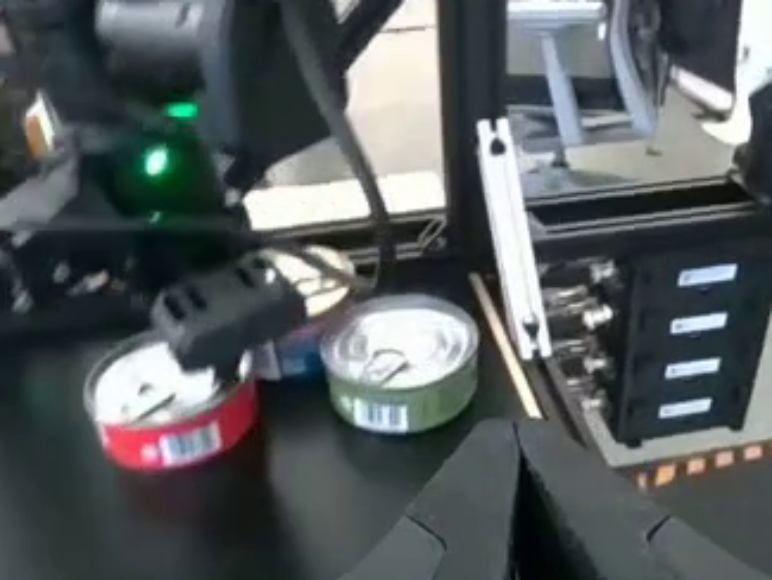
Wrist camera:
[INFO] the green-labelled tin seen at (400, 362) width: 0.084 m
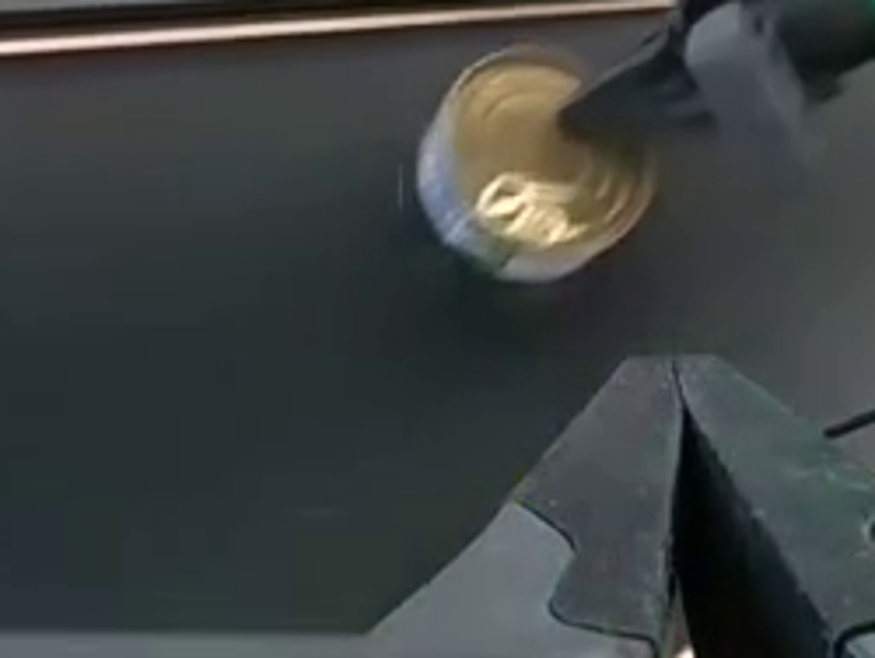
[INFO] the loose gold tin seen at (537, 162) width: 0.087 m
